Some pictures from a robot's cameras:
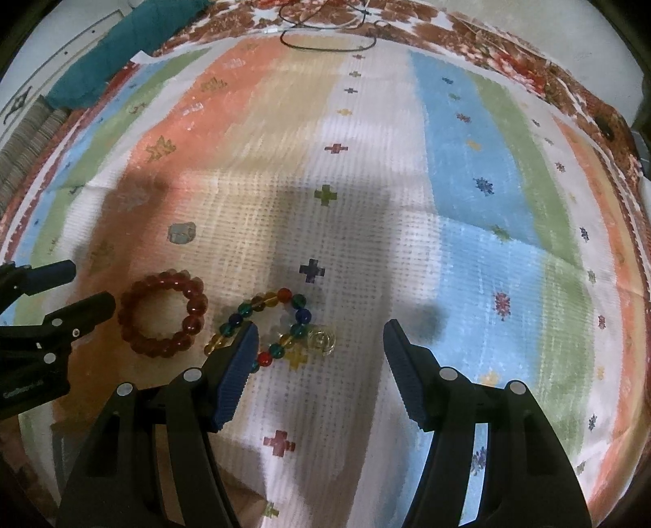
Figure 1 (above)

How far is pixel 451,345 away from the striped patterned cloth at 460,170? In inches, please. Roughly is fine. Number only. 6
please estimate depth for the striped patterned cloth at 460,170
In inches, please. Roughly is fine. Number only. 8
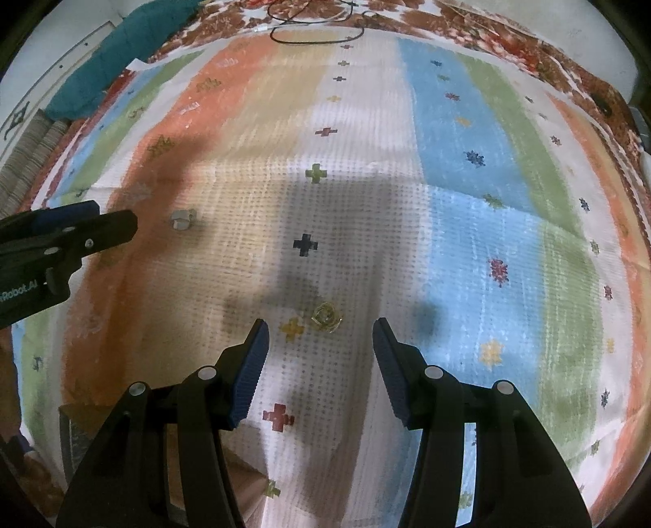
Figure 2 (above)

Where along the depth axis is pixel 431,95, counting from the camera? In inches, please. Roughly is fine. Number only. 9
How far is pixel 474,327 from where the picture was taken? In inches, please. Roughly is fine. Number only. 5
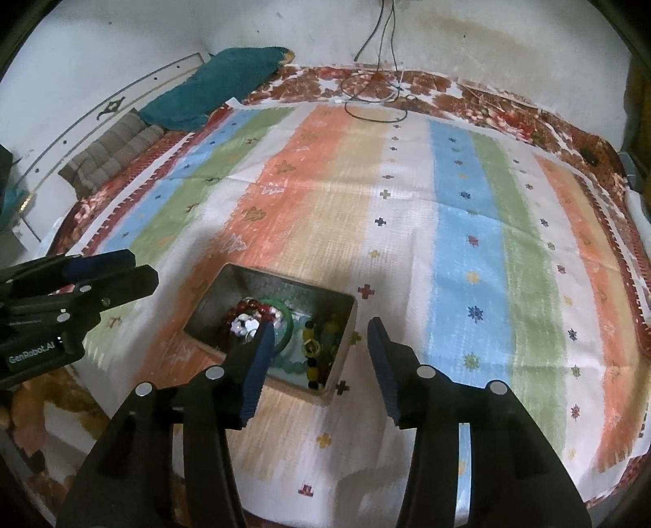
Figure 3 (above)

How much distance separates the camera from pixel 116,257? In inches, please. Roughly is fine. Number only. 5
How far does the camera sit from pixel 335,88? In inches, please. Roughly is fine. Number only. 27
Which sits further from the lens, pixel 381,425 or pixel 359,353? pixel 359,353
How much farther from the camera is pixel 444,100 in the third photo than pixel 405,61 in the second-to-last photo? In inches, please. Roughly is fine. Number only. 14
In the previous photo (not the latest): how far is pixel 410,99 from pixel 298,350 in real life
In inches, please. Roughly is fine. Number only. 11
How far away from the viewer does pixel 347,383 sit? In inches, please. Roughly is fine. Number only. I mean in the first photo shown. 5
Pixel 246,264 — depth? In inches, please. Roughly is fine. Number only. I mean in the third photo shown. 12
